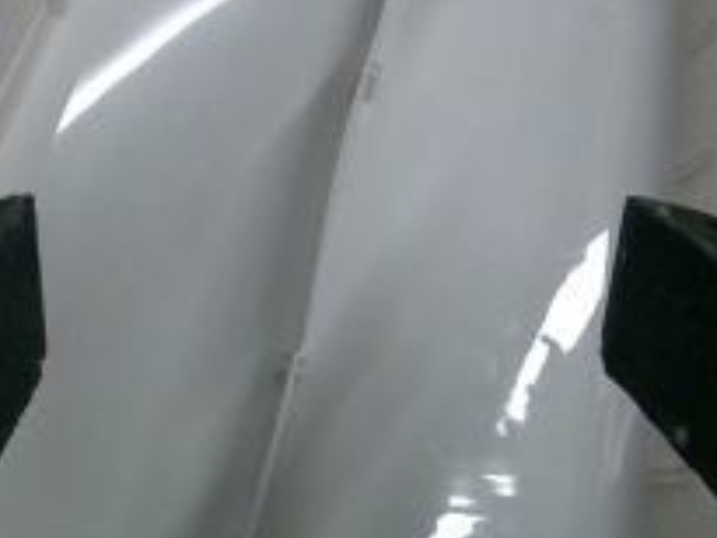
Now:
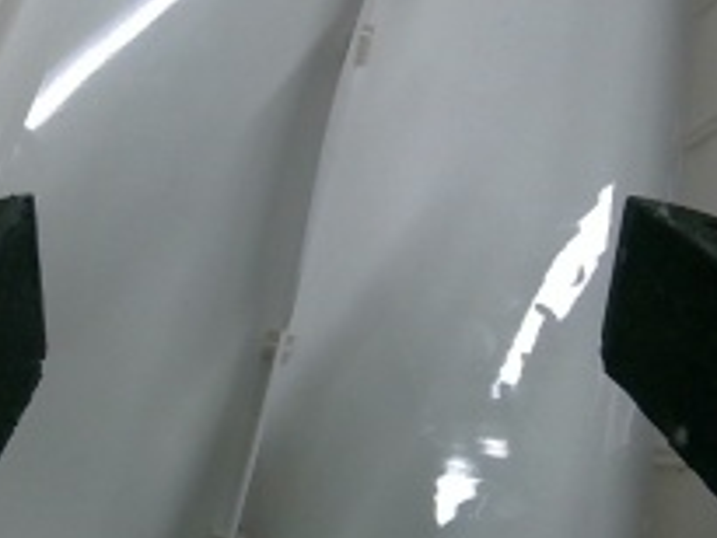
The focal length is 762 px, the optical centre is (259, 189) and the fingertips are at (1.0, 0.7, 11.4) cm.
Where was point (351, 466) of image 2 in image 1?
[360, 484]
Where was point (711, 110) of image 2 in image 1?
[702, 145]
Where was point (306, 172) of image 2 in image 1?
[316, 202]
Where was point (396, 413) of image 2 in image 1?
[403, 434]
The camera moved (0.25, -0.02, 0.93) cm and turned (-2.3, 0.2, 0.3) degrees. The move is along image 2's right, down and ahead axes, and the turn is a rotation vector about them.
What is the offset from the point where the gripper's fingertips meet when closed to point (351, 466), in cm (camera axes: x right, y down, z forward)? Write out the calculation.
In image 1: (360, 484)
Lens distortion: small
Without the rotation = (360, 484) rotated by (2.3, -0.2, -0.3) degrees = (357, 449)
Shift in y = 449 - 466 = -17 px
Pixels from centre = 449 - 189 = 260 px
Depth = (focal length × move down - pixels from centre × move ahead) / shift = (762 × (-0.02) - 260 × 0.93) / (-17) = (-15.24 - 241.8) / (-17) = -257.04 / (-17) = 15.1 cm
Right of the camera = (x - centre x) × depth / focal length = (351 - 259) × 15.1 / 762 = 1.8 cm
Down from the camera = (y - centre y) × depth / focal length = (466 - 189) × 15.1 / 762 = 5.5 cm
From the fingertips = (right, down, depth) - fingertips = (1.8, 5.5, 15.1) - (1.0, 0.7, 11.4) = (0.8, 4.8, 3.7) cm
If I closed now, would that point be between the fingertips? no
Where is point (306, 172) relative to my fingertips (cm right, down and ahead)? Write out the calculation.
In image 1: (316, 202)
Lens distortion: small
Without the rotation = (316, 202) rotated by (2.3, -0.2, -0.3) degrees = (313, 171)
Shift in x = 313 - 306 = 7 px, too small to triangulate
Estimated depth ≈ 17.6 cm
Right of the camera = (x - centre x) × depth / focal length = (306 - 259) × 17.6 / 762 = 1.1 cm
Down from the camera = (y - centre y) × depth / focal length = (172 - 189) × 17.6 / 762 = -0.4 cm
From the fingertips = (right, down, depth) - fingertips = (1.1, -0.4, 17.6) - (1.0, 0.7, 11.4) = (0.1, -1.1, 6.2) cm
If I closed now, would that point be between the fingertips? no
